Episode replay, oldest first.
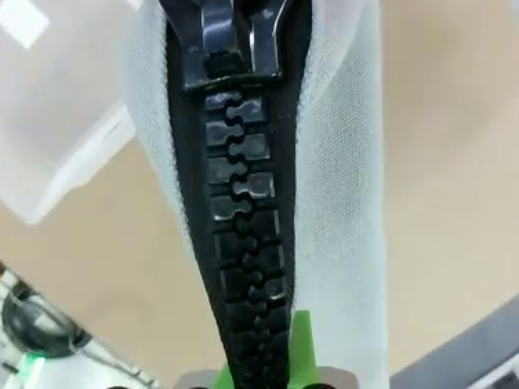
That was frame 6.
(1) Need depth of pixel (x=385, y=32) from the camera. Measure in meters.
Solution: 0.434 m
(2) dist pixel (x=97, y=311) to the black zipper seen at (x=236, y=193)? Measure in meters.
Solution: 0.530 m
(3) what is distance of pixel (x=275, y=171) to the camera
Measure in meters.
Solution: 0.092 m
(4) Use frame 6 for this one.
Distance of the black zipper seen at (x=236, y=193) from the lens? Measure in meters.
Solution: 0.092 m
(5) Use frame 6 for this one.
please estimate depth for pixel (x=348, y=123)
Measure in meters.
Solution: 0.135 m
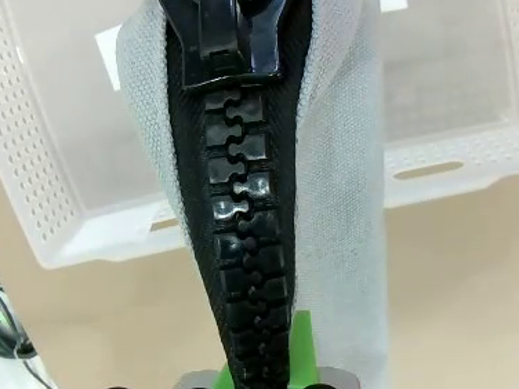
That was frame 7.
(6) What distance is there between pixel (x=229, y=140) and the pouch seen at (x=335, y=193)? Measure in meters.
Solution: 0.058 m
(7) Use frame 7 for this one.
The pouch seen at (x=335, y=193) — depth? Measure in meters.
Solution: 0.140 m
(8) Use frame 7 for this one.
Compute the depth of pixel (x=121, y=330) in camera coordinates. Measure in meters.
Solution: 0.501 m
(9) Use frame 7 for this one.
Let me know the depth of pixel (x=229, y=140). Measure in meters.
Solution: 0.089 m
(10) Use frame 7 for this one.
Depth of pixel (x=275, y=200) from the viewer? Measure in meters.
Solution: 0.092 m
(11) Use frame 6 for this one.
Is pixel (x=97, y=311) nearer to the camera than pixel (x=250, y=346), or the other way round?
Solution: Pixel (x=250, y=346)
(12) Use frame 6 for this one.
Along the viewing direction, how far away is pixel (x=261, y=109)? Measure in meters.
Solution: 0.089 m
